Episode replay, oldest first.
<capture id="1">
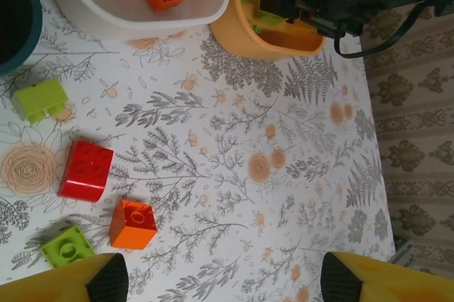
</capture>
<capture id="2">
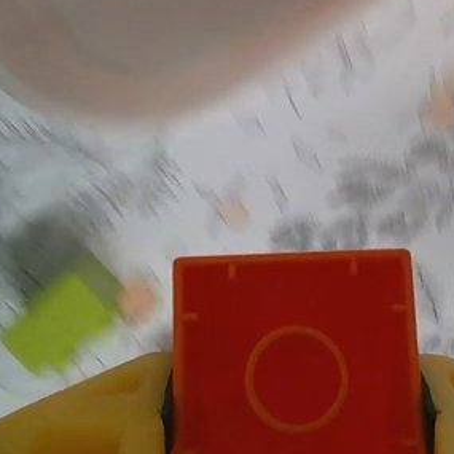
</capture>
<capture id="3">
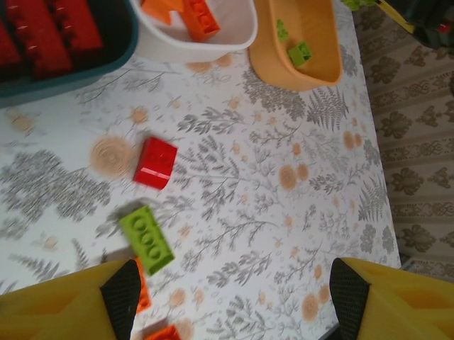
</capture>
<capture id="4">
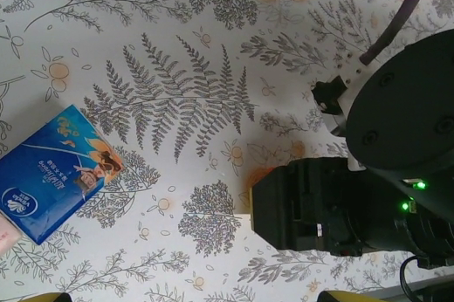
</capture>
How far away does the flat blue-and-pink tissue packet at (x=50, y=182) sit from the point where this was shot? 20.3 centimeters
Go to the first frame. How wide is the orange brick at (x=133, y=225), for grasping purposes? 4.0 centimeters
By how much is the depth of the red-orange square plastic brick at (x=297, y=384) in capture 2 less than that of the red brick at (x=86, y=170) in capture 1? 18.2 centimeters
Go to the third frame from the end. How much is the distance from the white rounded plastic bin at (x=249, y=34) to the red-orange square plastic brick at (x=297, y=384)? 17.2 centimeters
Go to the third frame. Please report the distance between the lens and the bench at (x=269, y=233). 39.0 centimeters
